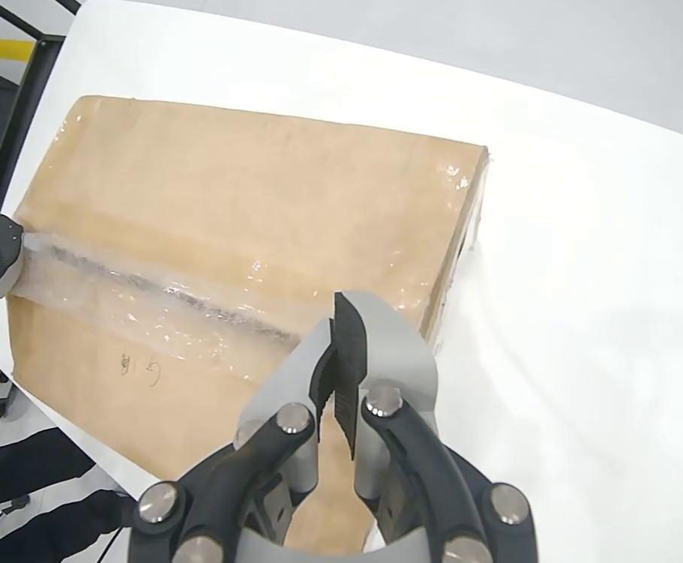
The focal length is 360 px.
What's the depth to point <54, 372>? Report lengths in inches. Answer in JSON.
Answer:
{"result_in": 10.3}
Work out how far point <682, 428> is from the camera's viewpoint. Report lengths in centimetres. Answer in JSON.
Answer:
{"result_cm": 25.6}
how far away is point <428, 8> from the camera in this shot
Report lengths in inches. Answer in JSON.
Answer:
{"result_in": 35.9}
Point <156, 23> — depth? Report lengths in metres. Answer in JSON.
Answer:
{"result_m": 0.485}
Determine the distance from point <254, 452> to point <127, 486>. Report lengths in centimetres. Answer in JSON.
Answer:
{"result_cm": 48.7}
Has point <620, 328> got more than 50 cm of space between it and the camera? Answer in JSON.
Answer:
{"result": false}
